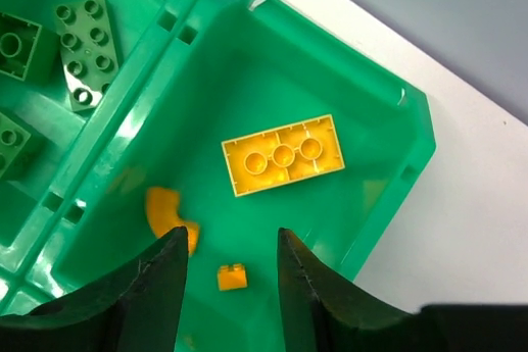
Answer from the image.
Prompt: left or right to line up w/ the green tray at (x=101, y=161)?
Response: Left

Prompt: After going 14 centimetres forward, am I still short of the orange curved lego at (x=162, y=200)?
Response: Nope

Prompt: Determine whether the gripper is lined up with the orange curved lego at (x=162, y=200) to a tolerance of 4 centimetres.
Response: Nope

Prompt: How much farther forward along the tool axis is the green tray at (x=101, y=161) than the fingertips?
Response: Approximately 33 millimetres

